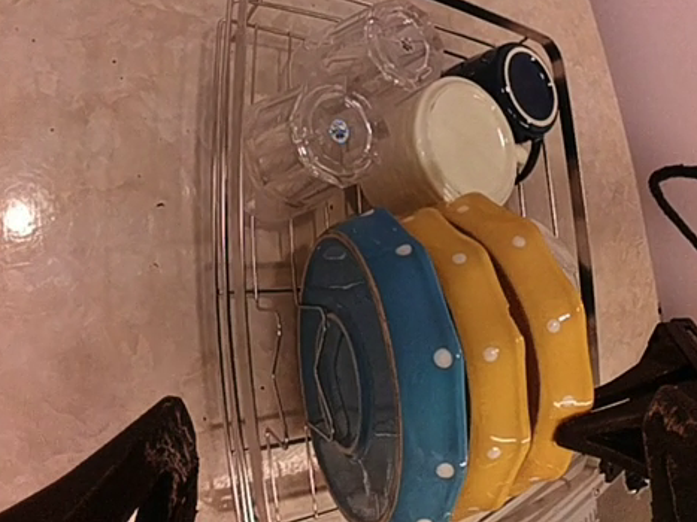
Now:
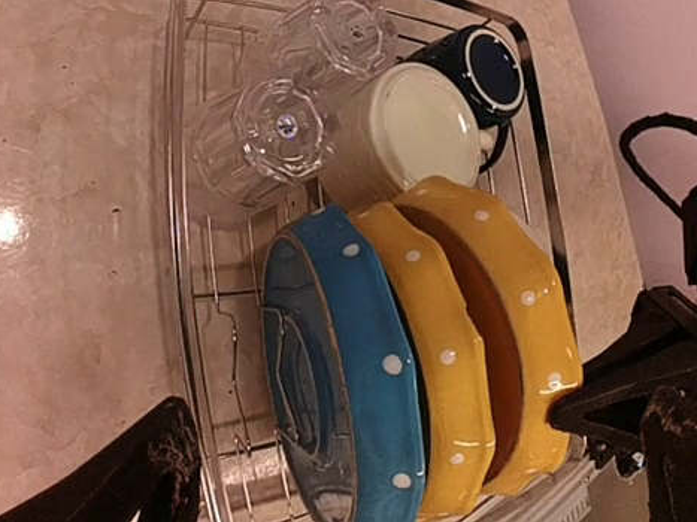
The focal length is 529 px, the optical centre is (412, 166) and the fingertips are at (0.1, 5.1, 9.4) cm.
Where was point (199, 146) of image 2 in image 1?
[250, 146]
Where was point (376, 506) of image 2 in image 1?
[414, 497]
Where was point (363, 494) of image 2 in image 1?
[403, 485]
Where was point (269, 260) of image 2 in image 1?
[312, 259]
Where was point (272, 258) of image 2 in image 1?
[315, 258]
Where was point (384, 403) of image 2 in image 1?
[432, 396]
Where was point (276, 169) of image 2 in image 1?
[328, 171]
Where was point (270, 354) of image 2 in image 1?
[307, 352]
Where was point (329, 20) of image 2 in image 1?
[380, 31]
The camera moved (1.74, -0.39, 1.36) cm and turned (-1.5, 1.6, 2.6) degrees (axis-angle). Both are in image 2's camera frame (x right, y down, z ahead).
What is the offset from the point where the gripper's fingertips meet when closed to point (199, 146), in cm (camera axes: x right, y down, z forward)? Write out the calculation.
In image 1: (250, 146)
Lens distortion: too large to triangulate
Depth by eye ~ 28.6 cm
Right of the camera ~ -12.2 cm
Down from the camera ~ -1.1 cm
From the fingertips = (right, down, depth) - fingertips = (-12.2, -1.1, 28.6) - (0.1, 5.1, 9.4) = (-12.3, -6.2, 19.2) cm
Between the fingers? no
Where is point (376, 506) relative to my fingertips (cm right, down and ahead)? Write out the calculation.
In image 1: (414, 497)
Lens distortion: too large to triangulate
Depth by eye ~ 18.5 cm
Right of the camera ~ -1.4 cm
Down from the camera ~ 13.9 cm
From the fingertips = (right, down, depth) - fingertips = (-1.4, 13.9, 18.5) - (0.1, 5.1, 9.4) = (-1.5, 8.8, 9.1) cm
Between the fingers? no
